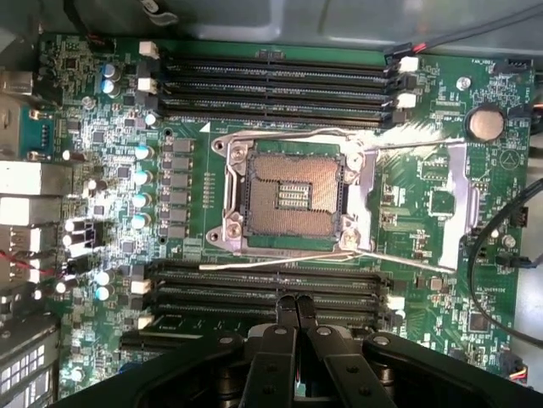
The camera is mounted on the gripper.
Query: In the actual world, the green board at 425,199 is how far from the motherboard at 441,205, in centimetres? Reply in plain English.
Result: The estimated distance from the motherboard at 441,205 to the green board at 425,199 is 1.1 cm.
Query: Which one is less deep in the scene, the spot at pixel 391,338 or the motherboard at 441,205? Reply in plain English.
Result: Between the spot at pixel 391,338 and the motherboard at 441,205, the lens is nearest to the spot at pixel 391,338.
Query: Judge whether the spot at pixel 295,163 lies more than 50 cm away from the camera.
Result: No
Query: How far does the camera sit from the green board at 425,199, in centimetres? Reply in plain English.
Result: Looking through the camera, the green board at 425,199 is about 20.5 cm away.
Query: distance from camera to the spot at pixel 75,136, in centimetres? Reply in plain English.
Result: The camera depth at the spot at pixel 75,136 is 20.6 cm.
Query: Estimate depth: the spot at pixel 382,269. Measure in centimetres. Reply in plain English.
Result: Measured from the camera, the spot at pixel 382,269 is 20.6 cm away.
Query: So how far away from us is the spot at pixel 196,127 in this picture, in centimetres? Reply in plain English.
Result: Judging by eye, the spot at pixel 196,127 is 20.4 cm from the camera.
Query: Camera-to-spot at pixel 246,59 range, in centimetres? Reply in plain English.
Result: In camera coordinates, the spot at pixel 246,59 has a depth of 19.9 cm.
